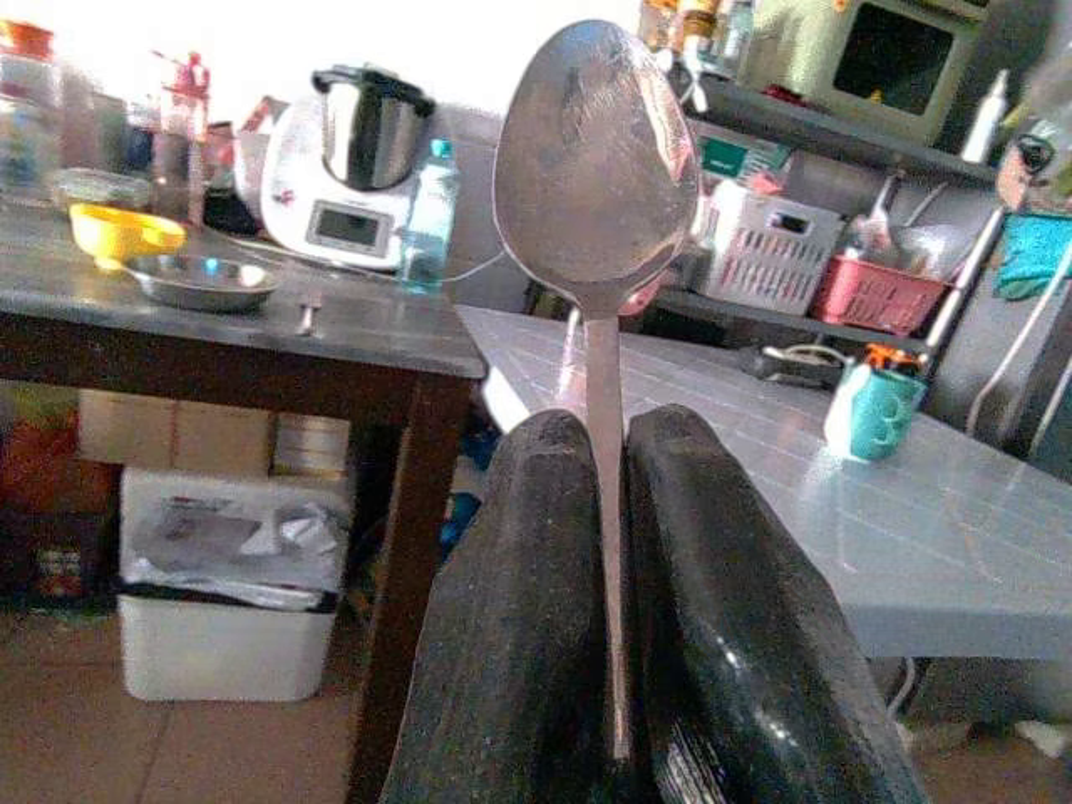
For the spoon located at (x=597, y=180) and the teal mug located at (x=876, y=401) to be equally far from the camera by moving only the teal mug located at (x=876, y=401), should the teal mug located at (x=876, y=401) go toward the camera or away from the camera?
toward the camera
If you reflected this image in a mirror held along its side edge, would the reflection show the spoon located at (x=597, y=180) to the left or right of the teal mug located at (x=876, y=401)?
right
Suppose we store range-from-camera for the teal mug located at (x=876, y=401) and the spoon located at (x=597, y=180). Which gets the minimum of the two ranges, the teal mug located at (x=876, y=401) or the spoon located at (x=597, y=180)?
the spoon
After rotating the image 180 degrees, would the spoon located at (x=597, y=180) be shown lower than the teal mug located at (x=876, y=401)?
yes
